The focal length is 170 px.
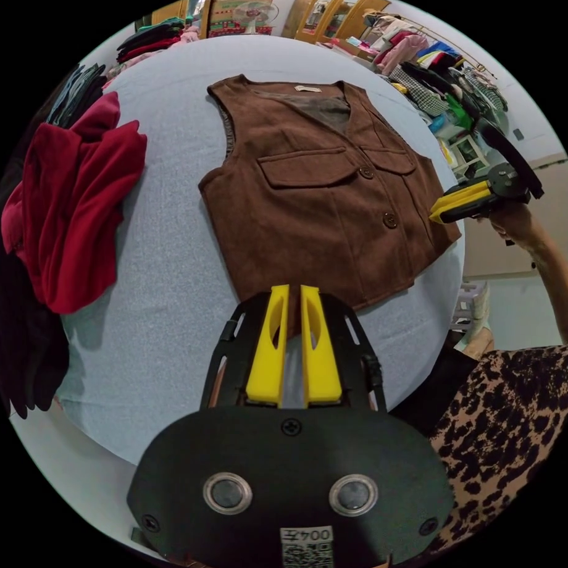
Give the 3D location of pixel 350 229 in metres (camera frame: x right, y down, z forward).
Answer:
(0.083, -0.069, 0.205)

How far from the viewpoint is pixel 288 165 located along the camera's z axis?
0.640 feet

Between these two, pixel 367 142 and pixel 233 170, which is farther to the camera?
pixel 367 142

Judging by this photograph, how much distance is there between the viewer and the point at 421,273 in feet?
0.791

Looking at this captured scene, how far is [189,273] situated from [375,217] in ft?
0.812

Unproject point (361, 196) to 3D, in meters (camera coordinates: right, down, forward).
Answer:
(0.106, -0.123, 0.211)

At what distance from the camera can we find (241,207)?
17.1cm

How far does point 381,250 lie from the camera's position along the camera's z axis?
212 mm

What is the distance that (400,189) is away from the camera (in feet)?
0.758

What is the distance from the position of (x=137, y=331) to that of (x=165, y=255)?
0.315ft

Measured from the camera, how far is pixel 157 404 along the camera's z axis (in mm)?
156

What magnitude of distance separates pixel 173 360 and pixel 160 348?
0.020 meters

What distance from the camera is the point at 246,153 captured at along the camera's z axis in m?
0.183

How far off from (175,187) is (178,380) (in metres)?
0.232

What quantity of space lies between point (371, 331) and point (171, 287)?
0.839 feet

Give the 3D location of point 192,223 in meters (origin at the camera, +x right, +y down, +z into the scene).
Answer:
(-0.104, -0.069, 0.179)

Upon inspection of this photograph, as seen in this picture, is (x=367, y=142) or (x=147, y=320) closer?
(x=147, y=320)

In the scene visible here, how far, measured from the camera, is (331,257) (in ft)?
0.652

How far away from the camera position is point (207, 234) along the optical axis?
18.1 cm

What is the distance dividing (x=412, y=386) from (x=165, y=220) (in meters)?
0.481
